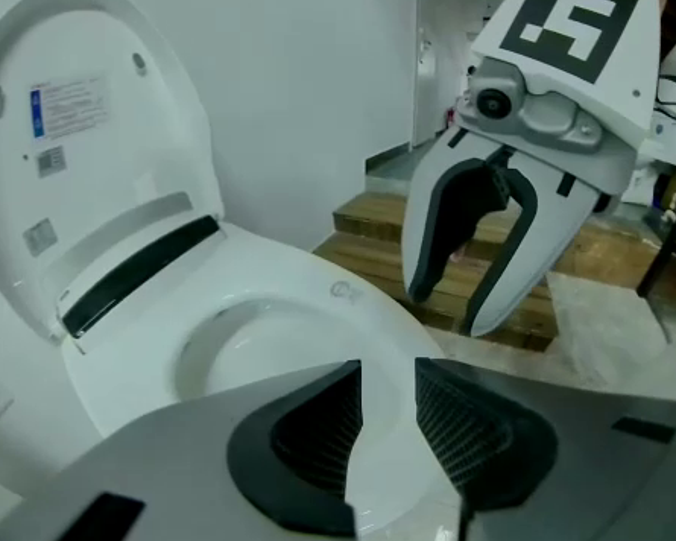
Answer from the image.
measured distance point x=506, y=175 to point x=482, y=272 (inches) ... 34
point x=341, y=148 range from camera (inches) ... 41
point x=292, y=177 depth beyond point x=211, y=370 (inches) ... 17
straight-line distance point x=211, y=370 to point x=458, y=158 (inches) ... 20
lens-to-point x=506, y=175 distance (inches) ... 4
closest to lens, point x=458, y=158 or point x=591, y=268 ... point x=458, y=158
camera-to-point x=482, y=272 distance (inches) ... 31
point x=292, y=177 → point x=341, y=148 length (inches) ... 14
